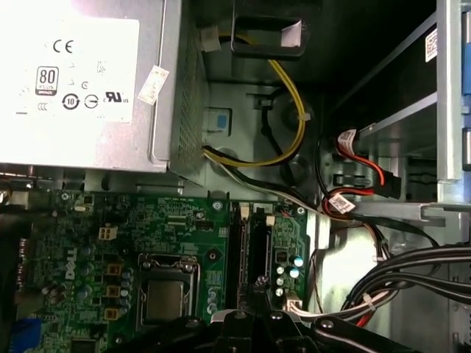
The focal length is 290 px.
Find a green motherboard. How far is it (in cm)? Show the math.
Position in the image: (120, 264)
Opposite edges: (27, 272), (304, 272)
Size in the image = 304 - 27 = 277 px
True size: about 23.8 cm
Distance from the camera = focal length * true size / size in the image = 290 * 23.8 / 277 = 24.9 cm
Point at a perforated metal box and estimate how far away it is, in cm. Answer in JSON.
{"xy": [98, 134], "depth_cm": 11.4}
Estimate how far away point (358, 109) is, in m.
0.205
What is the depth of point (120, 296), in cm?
24.5
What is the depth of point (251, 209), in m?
0.252
